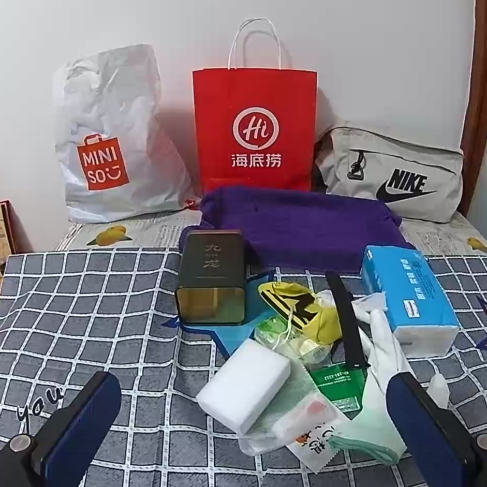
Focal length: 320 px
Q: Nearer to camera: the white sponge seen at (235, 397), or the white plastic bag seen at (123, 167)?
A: The white sponge is nearer the lens.
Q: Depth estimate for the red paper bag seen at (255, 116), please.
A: It's 53.1 cm away.
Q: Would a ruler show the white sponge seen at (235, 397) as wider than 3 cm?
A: Yes
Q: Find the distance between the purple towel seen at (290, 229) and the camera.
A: Maybe 54.9 cm.
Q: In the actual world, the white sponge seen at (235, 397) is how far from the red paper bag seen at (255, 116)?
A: Best guess: 48.7 cm.
